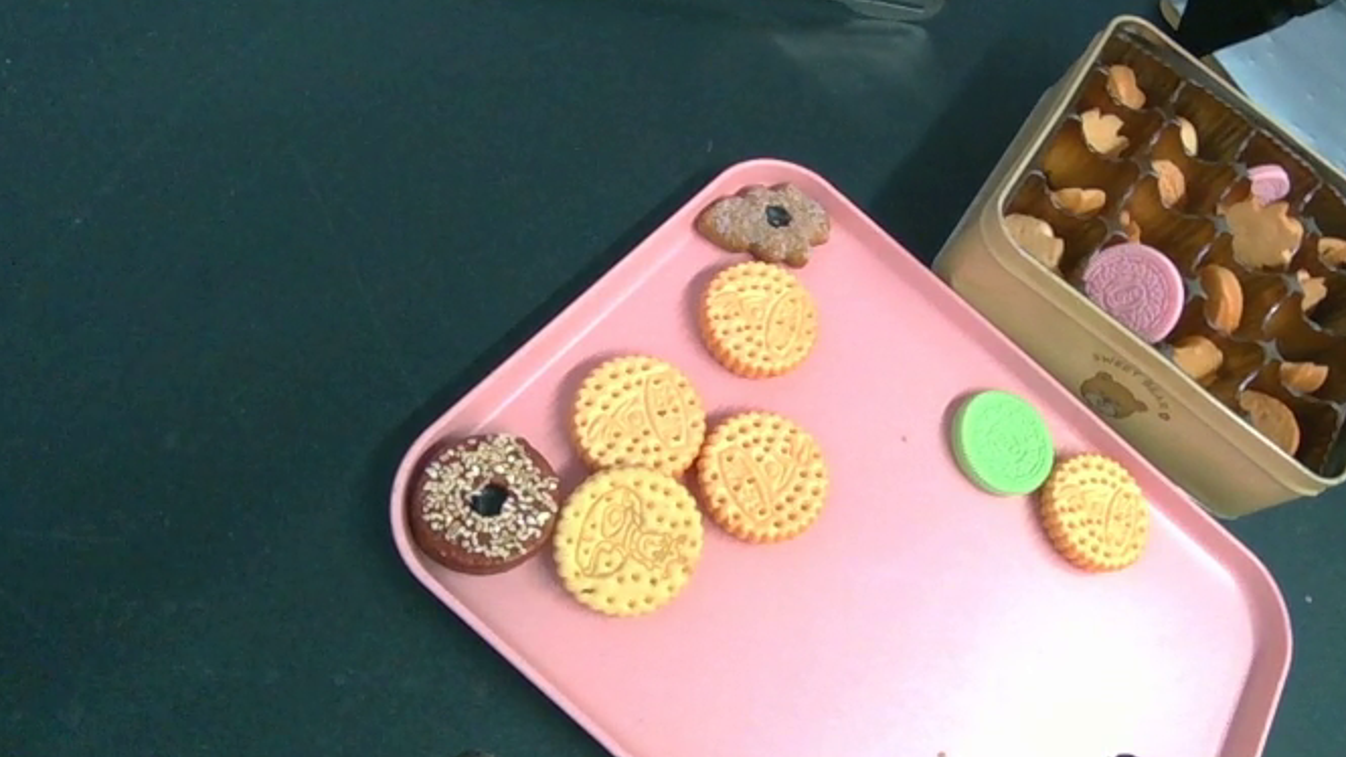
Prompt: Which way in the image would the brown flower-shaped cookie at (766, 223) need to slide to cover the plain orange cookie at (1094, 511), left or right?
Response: right

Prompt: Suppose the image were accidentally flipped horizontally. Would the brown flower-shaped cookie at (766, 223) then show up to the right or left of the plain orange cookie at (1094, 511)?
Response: right

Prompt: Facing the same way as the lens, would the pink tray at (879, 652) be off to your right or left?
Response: right

